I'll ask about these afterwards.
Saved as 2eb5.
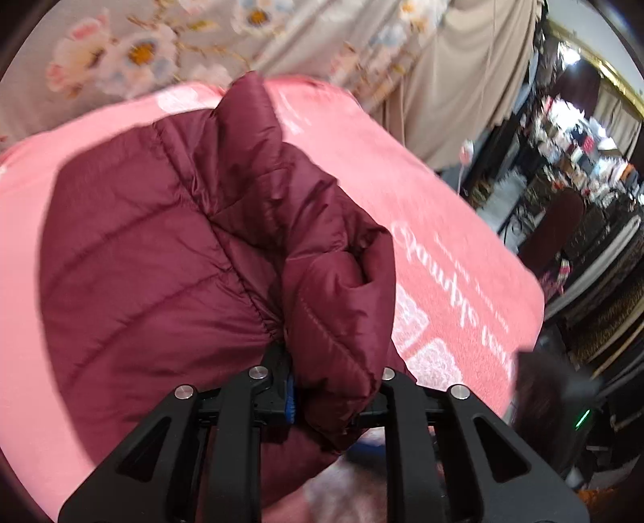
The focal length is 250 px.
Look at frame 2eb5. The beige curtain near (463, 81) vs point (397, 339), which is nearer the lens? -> point (397, 339)
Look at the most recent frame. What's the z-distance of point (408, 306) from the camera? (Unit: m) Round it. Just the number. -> 0.27
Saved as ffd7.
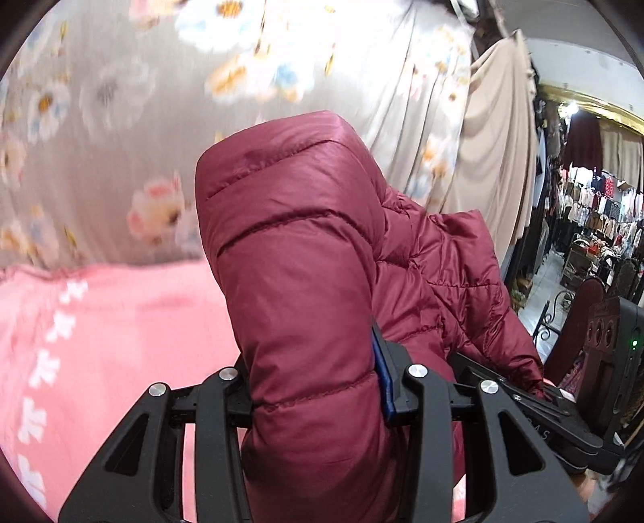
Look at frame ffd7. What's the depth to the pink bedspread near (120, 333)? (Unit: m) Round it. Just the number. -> 0.41
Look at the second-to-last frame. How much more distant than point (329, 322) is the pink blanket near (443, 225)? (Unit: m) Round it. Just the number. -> 0.33
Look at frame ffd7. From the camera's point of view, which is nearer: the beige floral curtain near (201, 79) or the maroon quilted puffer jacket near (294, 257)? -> maroon quilted puffer jacket
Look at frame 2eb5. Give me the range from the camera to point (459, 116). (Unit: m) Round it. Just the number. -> 0.76
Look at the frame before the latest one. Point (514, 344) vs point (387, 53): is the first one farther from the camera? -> no
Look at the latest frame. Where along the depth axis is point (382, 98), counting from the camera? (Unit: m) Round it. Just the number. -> 0.67
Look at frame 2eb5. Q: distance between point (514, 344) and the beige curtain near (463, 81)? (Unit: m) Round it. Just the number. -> 0.90
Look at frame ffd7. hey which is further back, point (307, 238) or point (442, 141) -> point (442, 141)
